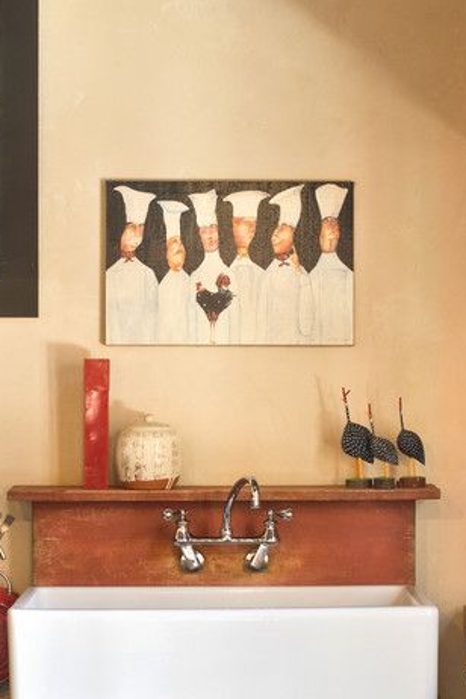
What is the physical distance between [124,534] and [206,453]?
31cm

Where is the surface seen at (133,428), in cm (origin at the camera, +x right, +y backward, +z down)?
(-25, -335, 20)

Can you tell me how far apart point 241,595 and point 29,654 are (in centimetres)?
67

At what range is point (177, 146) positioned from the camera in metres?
3.52

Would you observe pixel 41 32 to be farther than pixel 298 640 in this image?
Yes

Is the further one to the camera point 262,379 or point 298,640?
point 262,379

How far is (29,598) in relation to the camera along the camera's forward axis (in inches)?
127

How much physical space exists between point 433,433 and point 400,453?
0.11 m

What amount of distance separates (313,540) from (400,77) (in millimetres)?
1245

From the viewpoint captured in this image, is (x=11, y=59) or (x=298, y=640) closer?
(x=298, y=640)

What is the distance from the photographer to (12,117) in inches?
138

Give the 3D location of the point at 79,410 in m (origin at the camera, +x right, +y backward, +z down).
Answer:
(-0.41, -3.50, 0.16)

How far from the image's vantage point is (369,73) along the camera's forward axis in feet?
11.6

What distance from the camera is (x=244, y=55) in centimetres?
353

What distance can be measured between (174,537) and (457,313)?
96cm

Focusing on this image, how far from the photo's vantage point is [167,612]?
2.95 metres

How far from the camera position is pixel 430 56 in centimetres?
353

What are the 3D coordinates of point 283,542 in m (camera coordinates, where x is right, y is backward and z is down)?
(0.13, -3.40, 0.50)

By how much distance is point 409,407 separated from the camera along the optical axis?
3496 mm

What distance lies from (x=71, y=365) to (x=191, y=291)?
0.37 m

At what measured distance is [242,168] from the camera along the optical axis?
139 inches
